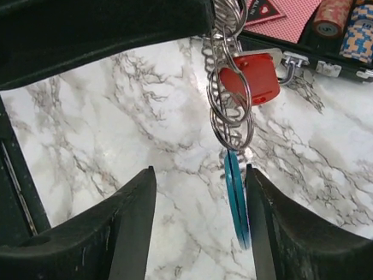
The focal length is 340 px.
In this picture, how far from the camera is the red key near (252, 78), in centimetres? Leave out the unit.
13.4
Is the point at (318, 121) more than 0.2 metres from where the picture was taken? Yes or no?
Yes.
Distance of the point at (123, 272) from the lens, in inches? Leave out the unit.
3.9
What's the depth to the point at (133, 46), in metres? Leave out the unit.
0.111
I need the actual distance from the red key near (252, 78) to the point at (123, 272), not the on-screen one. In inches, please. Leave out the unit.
3.3
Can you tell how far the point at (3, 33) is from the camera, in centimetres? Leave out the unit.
10.8
